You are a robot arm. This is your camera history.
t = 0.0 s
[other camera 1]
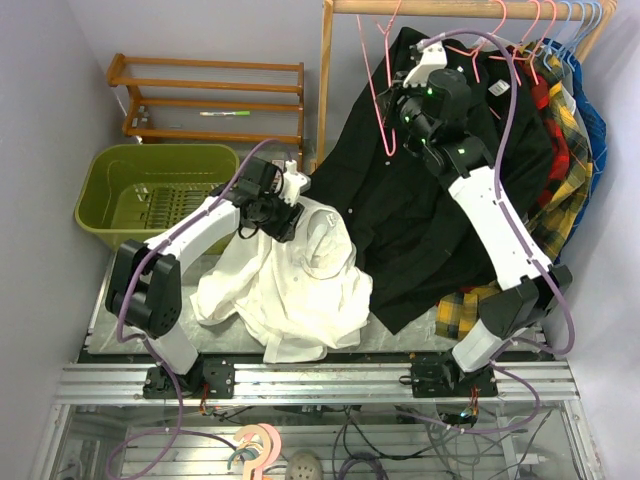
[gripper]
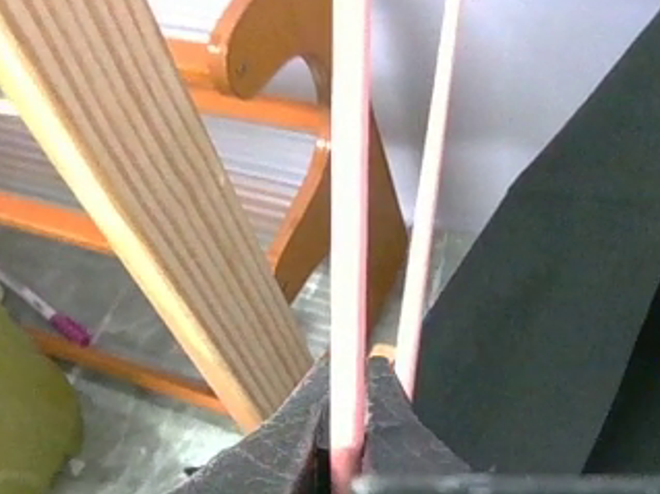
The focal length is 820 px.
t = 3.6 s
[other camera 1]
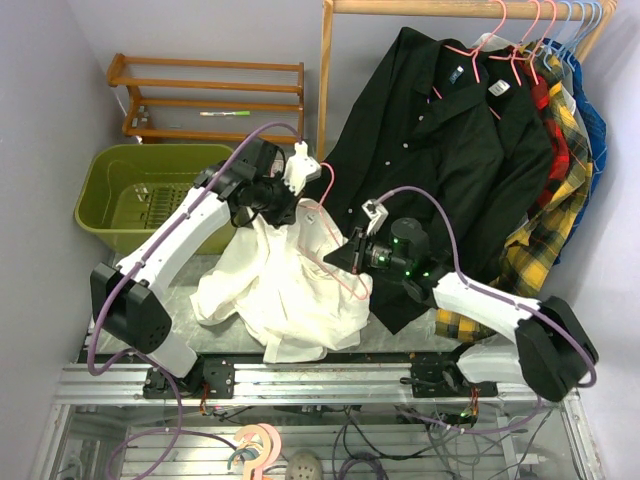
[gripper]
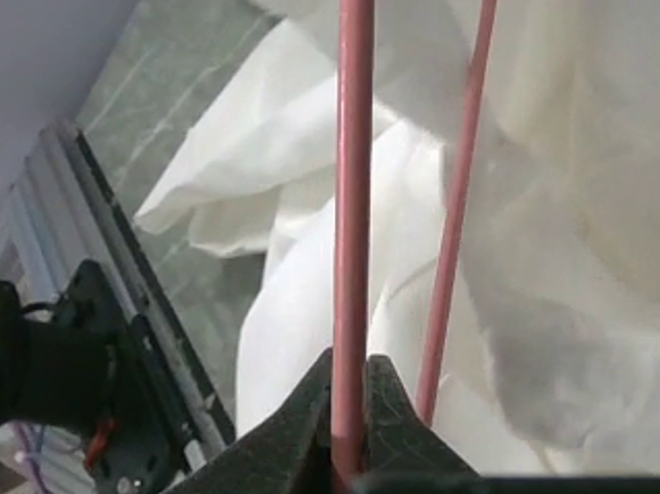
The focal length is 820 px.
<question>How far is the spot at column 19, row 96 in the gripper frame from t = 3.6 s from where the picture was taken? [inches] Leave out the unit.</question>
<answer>28.1</answer>
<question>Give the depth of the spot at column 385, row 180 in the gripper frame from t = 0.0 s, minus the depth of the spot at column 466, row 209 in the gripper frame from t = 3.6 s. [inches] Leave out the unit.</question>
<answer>15.1</answer>
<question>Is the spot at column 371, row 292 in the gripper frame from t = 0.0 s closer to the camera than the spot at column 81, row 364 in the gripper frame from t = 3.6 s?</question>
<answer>No.</answer>
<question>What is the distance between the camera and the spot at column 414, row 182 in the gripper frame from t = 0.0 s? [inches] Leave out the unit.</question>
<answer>25.1</answer>
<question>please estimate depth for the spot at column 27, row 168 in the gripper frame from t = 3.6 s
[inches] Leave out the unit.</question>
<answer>29.2</answer>
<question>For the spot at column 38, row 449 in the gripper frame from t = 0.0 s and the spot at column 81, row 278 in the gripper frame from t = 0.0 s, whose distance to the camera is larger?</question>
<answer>spot at column 81, row 278 in the gripper frame from t = 0.0 s</answer>
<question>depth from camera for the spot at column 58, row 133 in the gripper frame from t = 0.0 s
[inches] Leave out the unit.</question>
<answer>8.6</answer>
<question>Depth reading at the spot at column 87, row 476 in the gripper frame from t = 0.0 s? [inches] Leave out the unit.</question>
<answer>24.3</answer>
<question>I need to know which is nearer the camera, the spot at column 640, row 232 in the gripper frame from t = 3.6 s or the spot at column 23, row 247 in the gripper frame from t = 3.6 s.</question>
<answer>spot at column 640, row 232 in the gripper frame from t = 3.6 s</answer>
